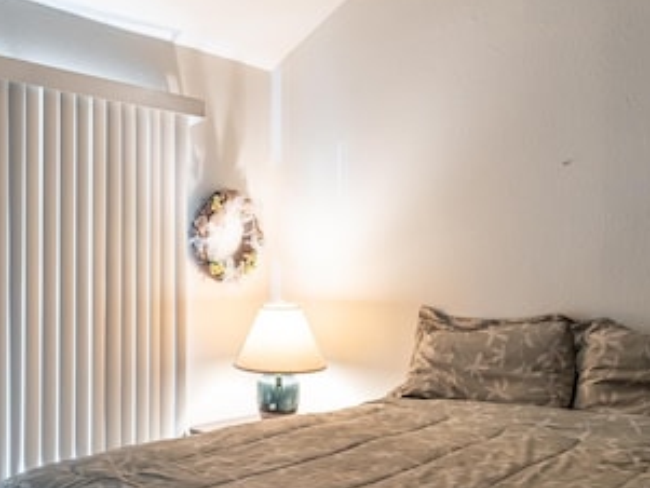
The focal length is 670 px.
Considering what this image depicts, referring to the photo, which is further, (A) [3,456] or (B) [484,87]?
(B) [484,87]

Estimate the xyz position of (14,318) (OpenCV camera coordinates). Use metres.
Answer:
(-1.12, 0.27, 2.26)

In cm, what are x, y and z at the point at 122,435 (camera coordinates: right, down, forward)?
(-84, 79, 263)

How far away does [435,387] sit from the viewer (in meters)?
2.49

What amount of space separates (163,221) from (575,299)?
1.63 meters

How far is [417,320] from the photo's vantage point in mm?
2890

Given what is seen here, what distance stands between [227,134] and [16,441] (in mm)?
1695

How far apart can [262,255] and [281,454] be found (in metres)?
1.82

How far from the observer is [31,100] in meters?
2.35

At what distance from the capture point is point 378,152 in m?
3.11

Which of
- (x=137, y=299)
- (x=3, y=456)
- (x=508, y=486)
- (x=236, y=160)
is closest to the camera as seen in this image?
(x=508, y=486)

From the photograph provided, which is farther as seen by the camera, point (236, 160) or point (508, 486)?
point (236, 160)

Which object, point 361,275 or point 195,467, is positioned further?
point 361,275

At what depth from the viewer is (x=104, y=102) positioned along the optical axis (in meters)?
2.62

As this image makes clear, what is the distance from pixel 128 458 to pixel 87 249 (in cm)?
123

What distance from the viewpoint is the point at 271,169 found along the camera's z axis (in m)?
3.44

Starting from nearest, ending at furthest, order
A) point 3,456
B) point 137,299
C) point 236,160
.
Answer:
point 3,456 → point 137,299 → point 236,160

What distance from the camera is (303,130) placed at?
3.38m

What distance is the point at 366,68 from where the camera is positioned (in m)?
3.17

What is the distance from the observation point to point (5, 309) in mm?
2217

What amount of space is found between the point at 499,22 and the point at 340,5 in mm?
802

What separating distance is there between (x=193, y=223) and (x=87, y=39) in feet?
2.91

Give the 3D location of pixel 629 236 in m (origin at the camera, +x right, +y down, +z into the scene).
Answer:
(1.01, -0.02, 2.51)
